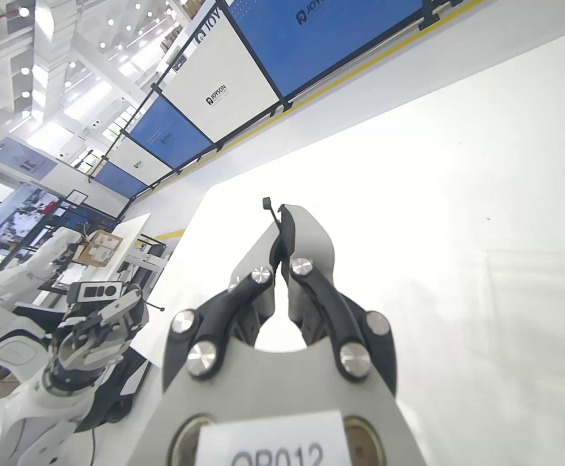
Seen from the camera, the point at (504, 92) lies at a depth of 30.6 cm.
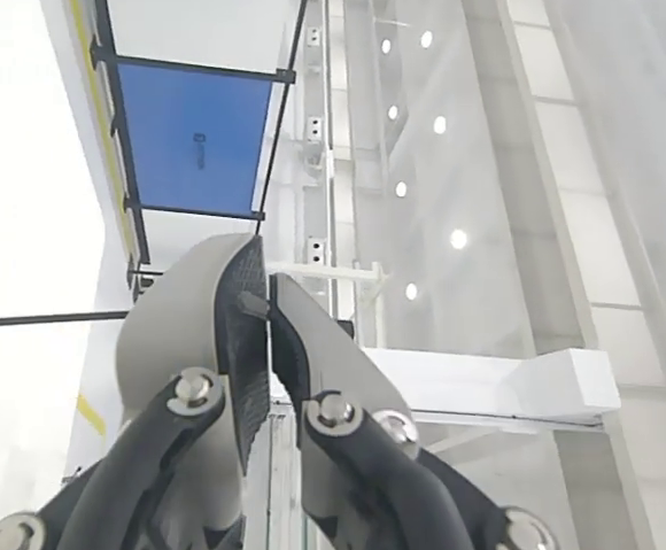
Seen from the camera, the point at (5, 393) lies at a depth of 42.4 cm.
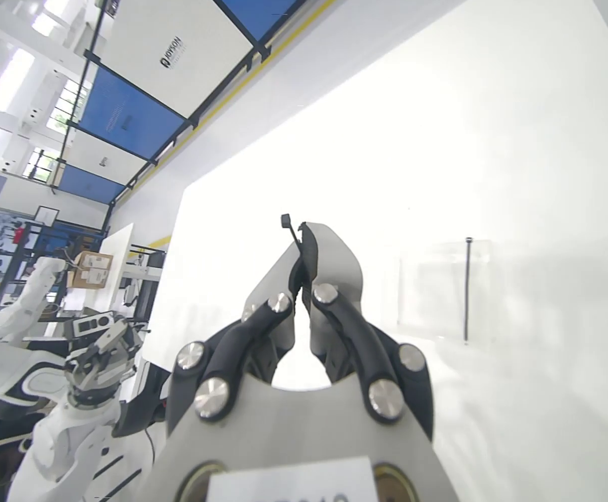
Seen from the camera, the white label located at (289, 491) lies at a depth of 4.7 cm.
